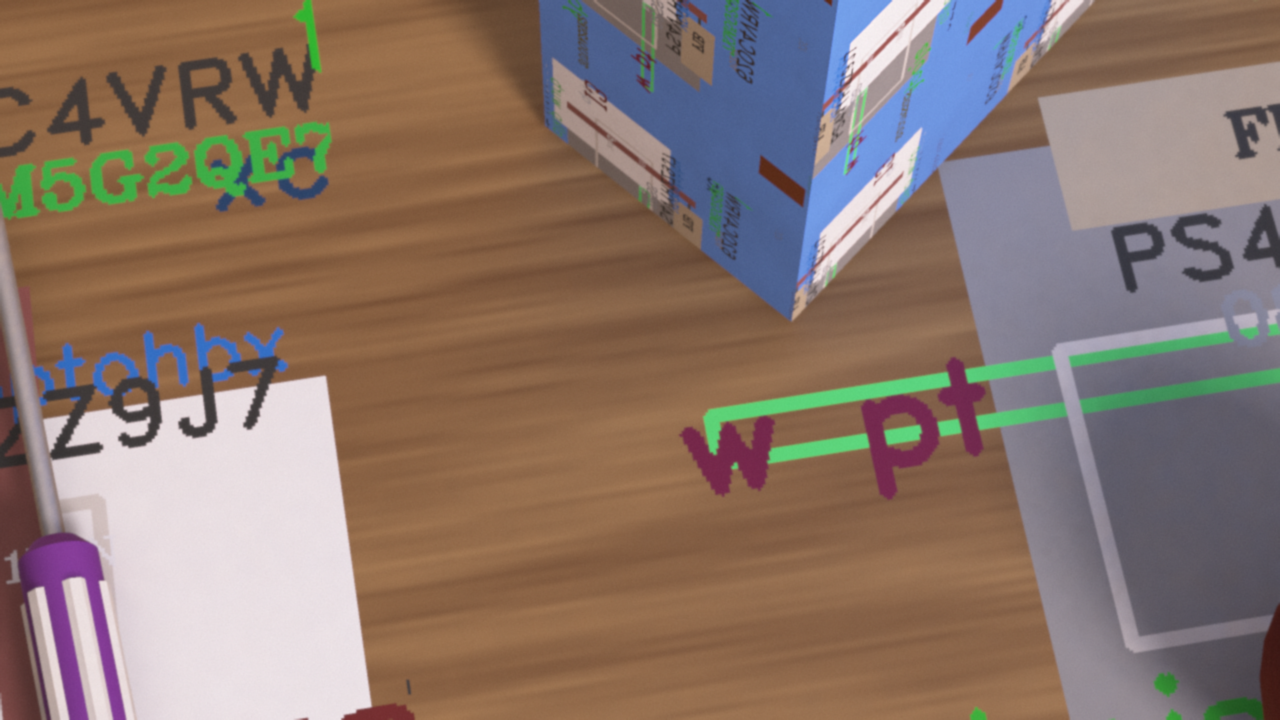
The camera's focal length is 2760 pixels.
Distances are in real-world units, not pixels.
The spot at (589,112) and the spot at (800,201): distance? 5.5 cm or so.
How far from the camera would you say the spot at (589,112) is? Its depth is about 49.5 cm.
Estimate the camera's range to the spot at (68,151). Looks like 51.4 cm.
